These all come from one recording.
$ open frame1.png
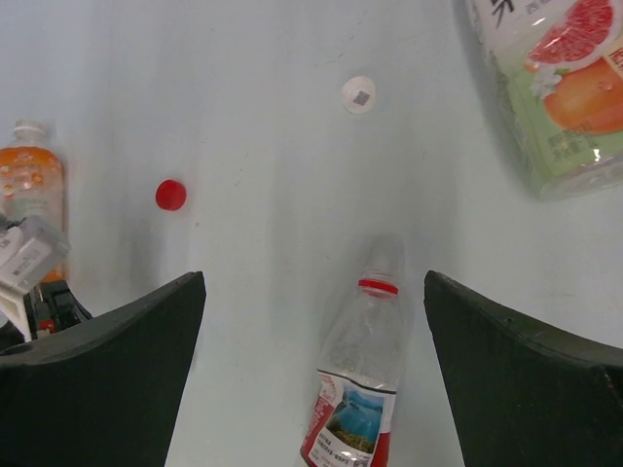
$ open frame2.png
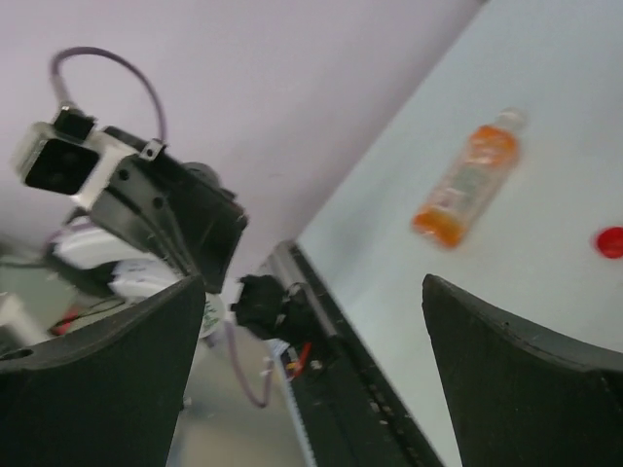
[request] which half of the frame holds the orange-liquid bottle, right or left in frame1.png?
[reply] left
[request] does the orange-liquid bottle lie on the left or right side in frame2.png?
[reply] right
